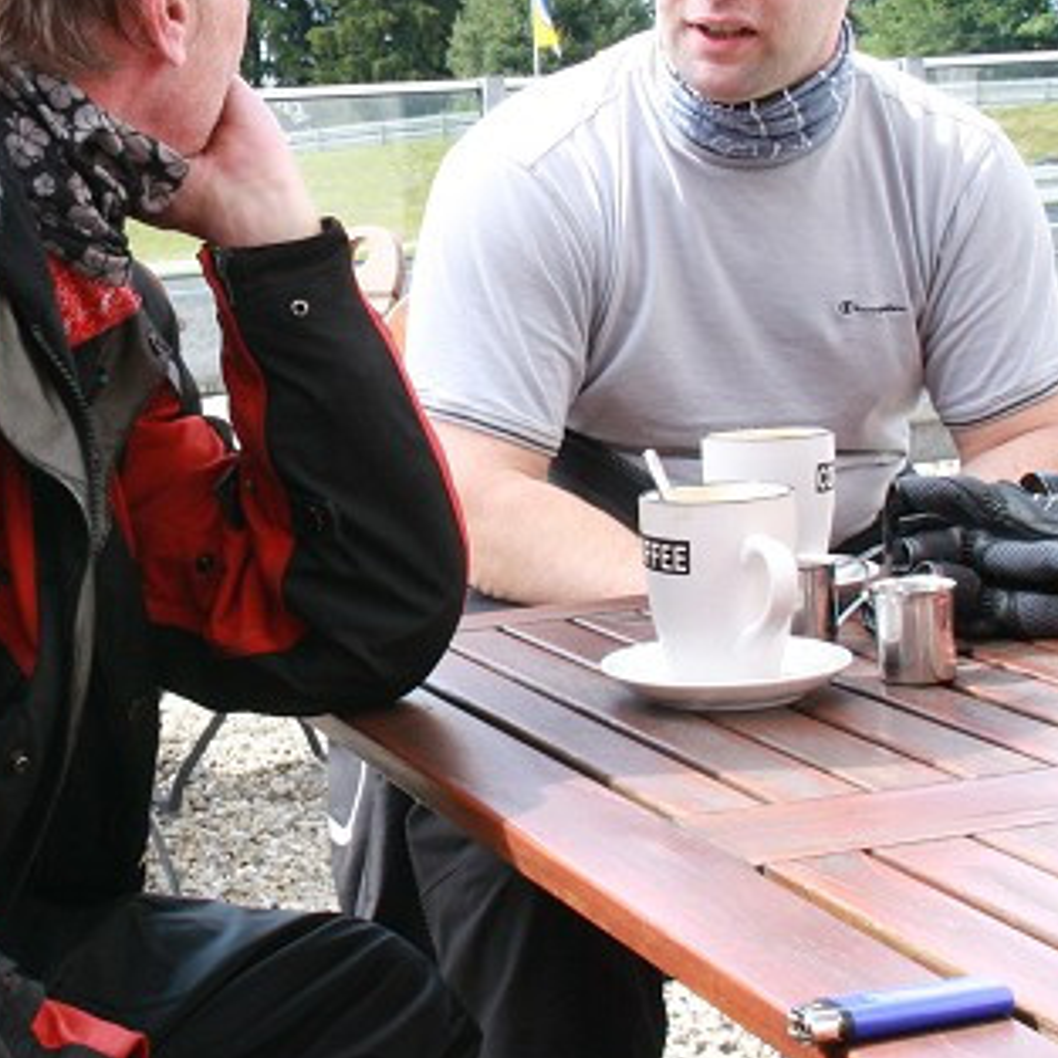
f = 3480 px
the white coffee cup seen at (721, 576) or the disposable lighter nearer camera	disposable lighter
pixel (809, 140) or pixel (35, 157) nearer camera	pixel (35, 157)
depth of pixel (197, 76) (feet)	6.2
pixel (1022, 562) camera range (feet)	6.1
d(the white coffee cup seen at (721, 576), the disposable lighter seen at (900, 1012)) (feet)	1.5
